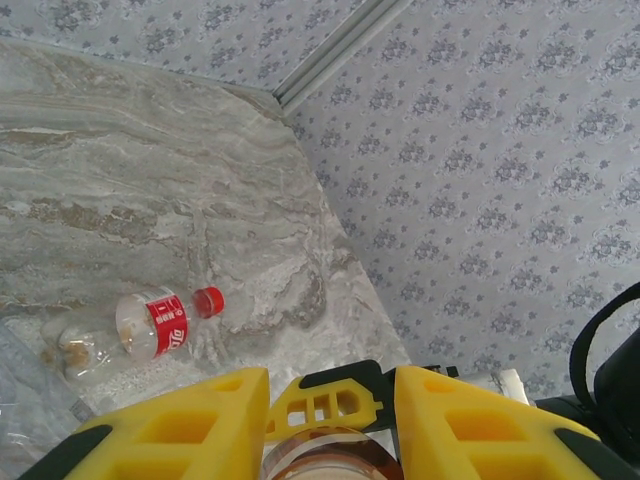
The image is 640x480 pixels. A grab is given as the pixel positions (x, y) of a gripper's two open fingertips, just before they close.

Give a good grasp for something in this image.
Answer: [[139, 282], [168, 369]]

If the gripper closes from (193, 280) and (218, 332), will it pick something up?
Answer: Yes

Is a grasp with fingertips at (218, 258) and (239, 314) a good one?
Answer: No

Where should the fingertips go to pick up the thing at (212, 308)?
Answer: [[188, 278], [209, 340]]

